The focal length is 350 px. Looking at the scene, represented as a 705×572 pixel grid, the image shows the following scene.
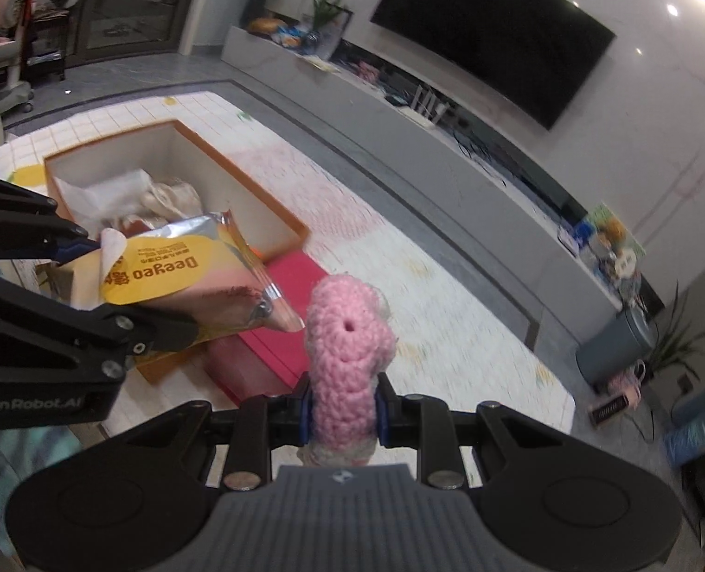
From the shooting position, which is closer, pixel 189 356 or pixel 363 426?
pixel 363 426

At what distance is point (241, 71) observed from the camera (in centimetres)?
210.9

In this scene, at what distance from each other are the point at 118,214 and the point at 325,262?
0.314 m

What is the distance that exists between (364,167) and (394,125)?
294 mm

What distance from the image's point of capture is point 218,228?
0.569 ft

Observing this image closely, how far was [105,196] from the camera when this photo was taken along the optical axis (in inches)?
13.75

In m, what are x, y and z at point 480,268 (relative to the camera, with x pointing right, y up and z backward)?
(0.603, 0.086, -1.571)

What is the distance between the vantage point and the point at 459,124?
1.744m

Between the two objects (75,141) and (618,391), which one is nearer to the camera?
(75,141)

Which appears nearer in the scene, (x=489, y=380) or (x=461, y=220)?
(x=489, y=380)

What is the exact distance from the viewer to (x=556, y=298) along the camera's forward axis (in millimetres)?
1573

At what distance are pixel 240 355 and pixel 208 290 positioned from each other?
0.543ft

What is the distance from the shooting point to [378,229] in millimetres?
658

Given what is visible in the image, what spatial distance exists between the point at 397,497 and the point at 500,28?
1.961 metres

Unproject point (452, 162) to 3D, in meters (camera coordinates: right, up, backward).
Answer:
(0.504, 0.624, -1.634)

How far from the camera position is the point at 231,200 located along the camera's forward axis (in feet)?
1.416

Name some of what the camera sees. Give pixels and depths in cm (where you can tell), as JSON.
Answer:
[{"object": "orange box", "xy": [240, 176], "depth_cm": 40.8}, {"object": "tiled table mat", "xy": [444, 329], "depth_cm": 55.3}, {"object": "red flat box", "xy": [277, 338]}]

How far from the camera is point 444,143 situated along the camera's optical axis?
1.617 meters
